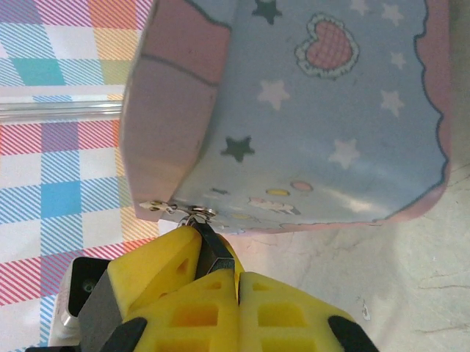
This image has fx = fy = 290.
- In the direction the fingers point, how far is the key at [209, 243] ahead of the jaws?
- 0.019 metres or so.
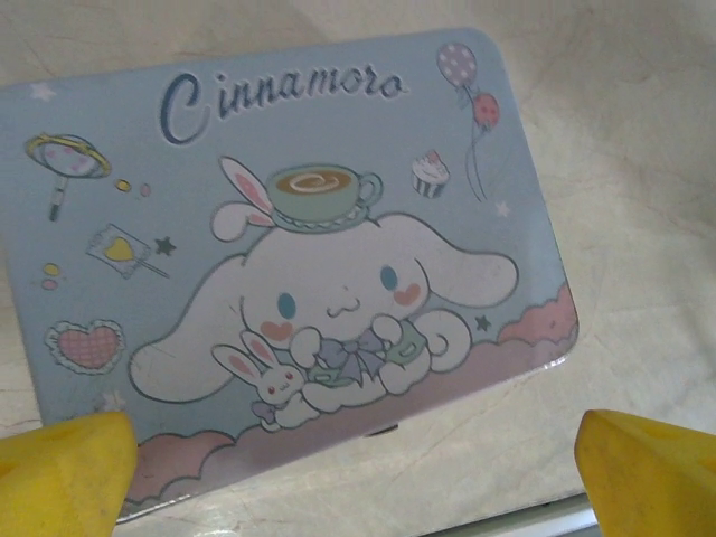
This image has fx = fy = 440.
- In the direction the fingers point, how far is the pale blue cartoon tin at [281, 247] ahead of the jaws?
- 0.059 metres or so.
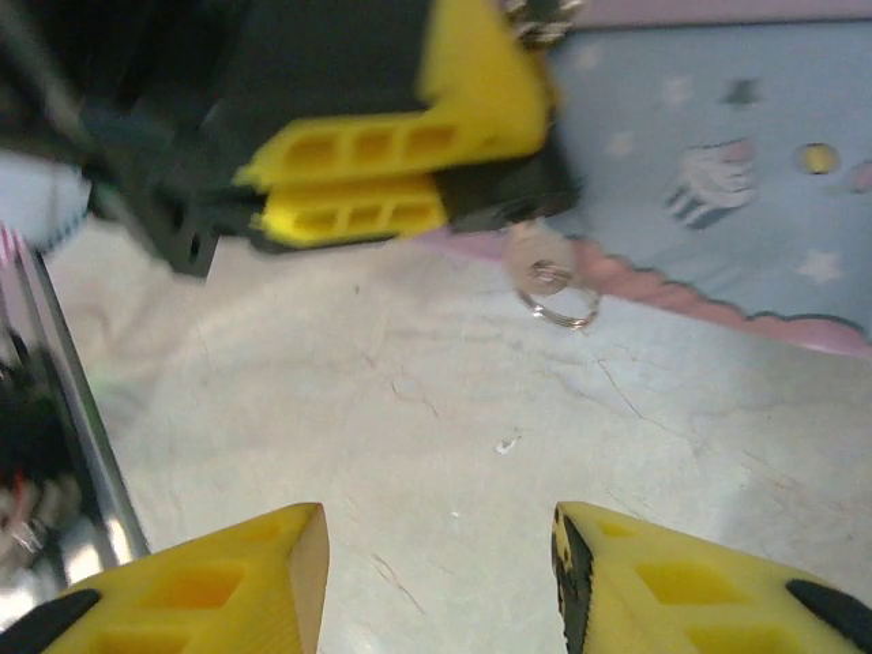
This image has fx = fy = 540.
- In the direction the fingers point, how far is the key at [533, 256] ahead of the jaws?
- 0.050 metres or so.
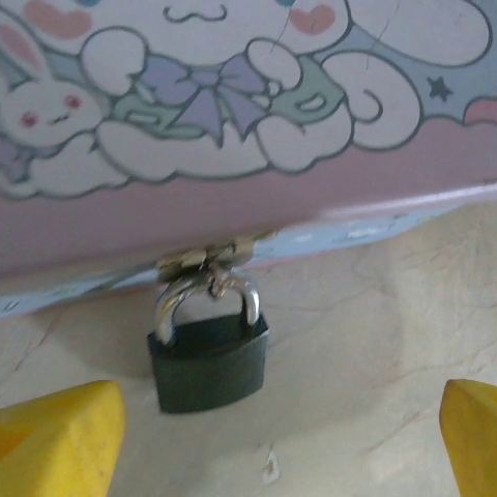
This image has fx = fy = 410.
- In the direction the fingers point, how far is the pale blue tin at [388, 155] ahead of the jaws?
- 0.007 metres or so.
